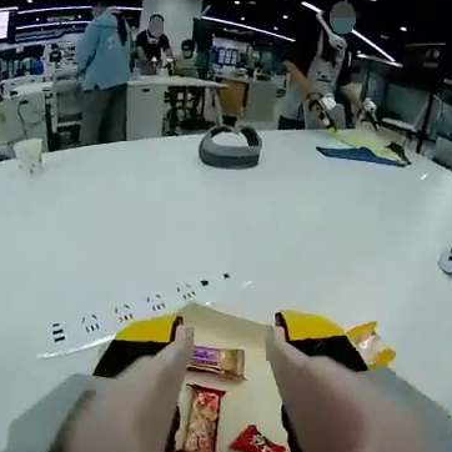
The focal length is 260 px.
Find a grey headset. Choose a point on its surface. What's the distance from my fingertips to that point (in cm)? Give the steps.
Where the fingertips would meet: pixel (219, 292), depth ~ 12.4 cm
Grey headset: pixel (222, 156), depth ~ 66.9 cm
Ahead = object depth - fingertip depth = 66.9 - 12.4 = 54.5 cm
Right of the fingertips ~ -0.2 cm
Down from the fingertips ~ -13.7 cm
Total distance = sqrt(ahead**2 + right**2 + down**2) = sqrt(54.5**2 + (-0.2)**2 + (-13.7)**2) = 56.2 cm
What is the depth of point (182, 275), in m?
0.339
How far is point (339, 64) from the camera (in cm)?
126.5
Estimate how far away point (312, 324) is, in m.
0.086
